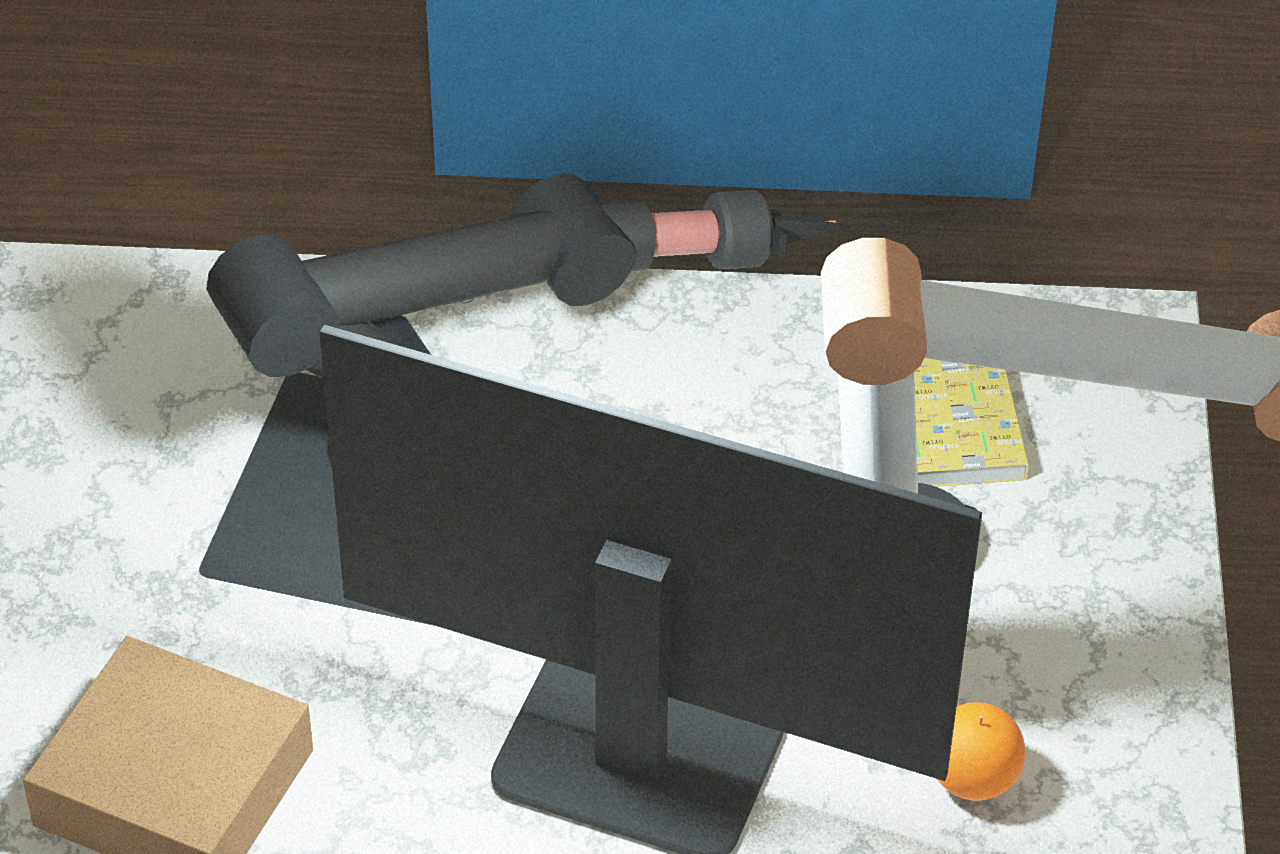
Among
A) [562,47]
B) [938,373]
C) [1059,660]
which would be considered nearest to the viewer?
[1059,660]

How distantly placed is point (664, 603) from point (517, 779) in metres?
0.261

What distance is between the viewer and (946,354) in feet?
8.366

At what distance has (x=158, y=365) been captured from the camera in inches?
123.12

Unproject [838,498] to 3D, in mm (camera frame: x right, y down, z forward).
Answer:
(149, 54, 2485)

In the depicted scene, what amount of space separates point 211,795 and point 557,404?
47.1 cm

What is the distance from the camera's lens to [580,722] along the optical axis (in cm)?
283.6

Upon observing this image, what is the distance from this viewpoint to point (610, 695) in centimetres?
272.6

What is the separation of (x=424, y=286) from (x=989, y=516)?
0.560m

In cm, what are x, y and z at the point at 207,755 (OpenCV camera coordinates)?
(-35.9, 27.3, 274.1)

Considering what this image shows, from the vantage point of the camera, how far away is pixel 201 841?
2684 mm

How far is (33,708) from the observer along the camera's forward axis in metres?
2.855

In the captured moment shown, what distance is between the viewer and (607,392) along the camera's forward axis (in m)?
3.109

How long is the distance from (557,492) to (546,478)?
1.6cm

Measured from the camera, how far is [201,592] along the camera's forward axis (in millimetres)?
2943

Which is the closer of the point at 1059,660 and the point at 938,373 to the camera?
the point at 1059,660

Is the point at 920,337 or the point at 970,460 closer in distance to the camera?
the point at 920,337
